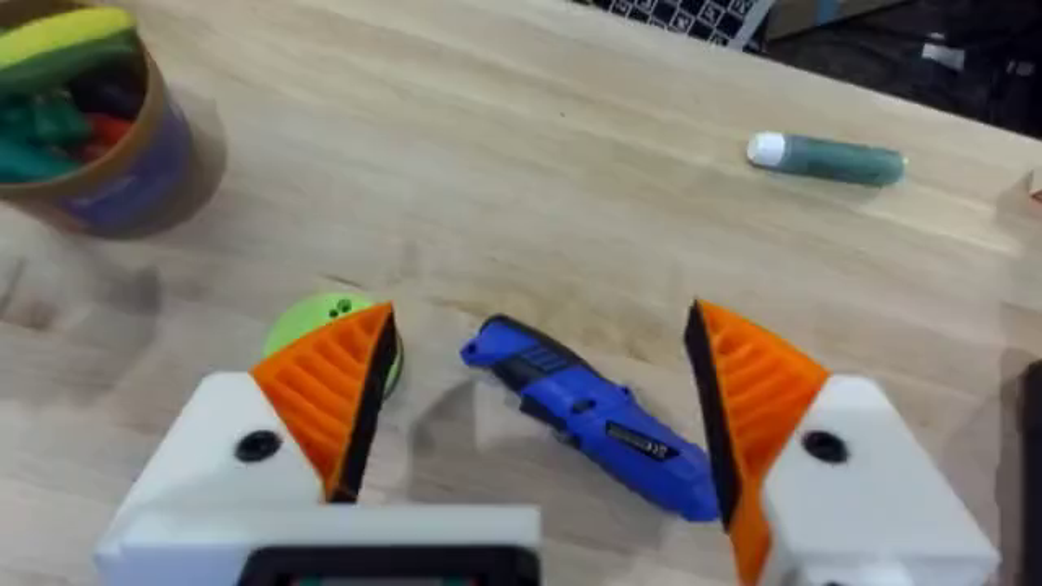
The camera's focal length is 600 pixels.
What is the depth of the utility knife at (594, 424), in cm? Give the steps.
True size ≈ 4.9 cm
Edges: (577, 449), (623, 386)
Apparent size = √((623 − 577)² + (449 − 386)²) = 78 px
Distance from the camera = focal length × true size / apparent size = 600 × 4.9 / 78 = 37.7 cm
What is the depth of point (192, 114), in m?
0.47
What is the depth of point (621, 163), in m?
0.50
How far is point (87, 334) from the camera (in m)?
0.41
